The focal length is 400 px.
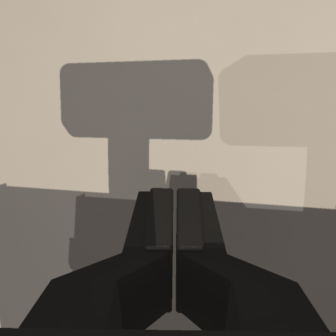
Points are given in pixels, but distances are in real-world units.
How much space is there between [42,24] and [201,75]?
2.54 inches

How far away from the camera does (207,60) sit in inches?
5.37

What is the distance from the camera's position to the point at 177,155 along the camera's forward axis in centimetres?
14.5

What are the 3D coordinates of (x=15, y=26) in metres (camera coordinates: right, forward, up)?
(-0.059, 0.157, 0.054)

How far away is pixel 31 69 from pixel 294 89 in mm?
99

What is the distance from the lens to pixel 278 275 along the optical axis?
8.7 centimetres

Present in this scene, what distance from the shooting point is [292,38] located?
127 millimetres

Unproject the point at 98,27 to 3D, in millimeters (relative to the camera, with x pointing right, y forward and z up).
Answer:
(-25, 146, 51)

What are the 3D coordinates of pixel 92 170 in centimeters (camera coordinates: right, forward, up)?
(-2.9, 15.7, -0.1)

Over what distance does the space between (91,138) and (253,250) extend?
7.3cm

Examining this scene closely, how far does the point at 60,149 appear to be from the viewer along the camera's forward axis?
0.159 meters

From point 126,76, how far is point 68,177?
4.6cm

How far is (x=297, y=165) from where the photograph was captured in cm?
13.3

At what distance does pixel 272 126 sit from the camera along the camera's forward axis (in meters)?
0.134

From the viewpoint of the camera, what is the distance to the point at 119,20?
143mm

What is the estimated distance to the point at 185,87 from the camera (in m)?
0.140

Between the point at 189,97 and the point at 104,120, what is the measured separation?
0.034m
